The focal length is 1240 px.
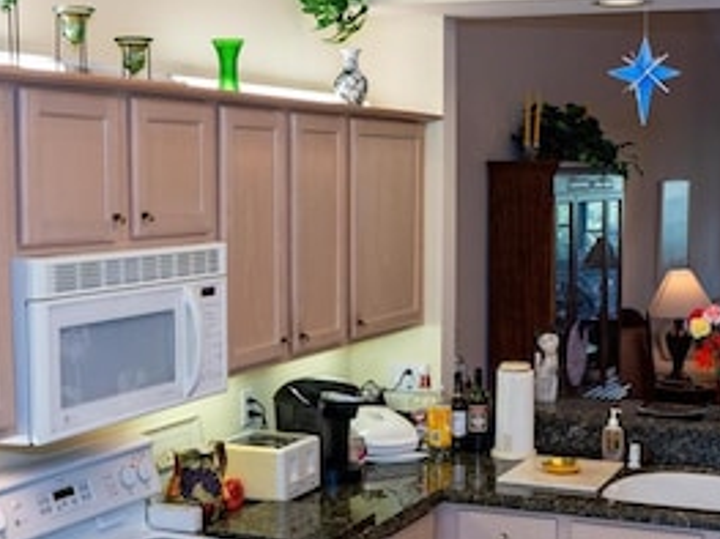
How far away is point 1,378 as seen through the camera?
266 centimetres

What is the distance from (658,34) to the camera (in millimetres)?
8925

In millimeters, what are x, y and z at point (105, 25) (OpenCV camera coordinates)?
(-685, -657, 3451)

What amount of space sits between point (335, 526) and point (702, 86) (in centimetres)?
754

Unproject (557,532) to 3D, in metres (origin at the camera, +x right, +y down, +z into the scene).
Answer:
(0.61, 0.81, 3.76)

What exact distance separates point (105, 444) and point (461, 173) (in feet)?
9.70

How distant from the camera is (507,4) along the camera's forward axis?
4042 millimetres

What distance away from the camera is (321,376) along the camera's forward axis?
4.48m

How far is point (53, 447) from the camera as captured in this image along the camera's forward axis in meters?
3.25

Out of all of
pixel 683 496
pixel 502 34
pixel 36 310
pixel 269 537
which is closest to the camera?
pixel 36 310

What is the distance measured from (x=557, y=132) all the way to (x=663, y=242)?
284 cm

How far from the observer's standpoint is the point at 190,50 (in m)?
3.79

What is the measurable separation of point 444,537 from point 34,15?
6.46ft

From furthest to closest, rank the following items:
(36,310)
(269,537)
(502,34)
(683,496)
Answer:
(502,34)
(683,496)
(269,537)
(36,310)

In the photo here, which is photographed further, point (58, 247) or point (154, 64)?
point (154, 64)

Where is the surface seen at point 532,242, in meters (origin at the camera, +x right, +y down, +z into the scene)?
(0.87, -0.14, 6.17)

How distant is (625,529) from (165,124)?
70.5 inches

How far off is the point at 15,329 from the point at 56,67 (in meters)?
0.80

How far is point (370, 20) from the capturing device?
453 cm

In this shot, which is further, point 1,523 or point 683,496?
point 683,496

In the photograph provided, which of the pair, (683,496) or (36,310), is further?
(683,496)

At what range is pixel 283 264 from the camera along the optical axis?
3.68 metres

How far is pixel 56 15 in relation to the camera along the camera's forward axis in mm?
3208
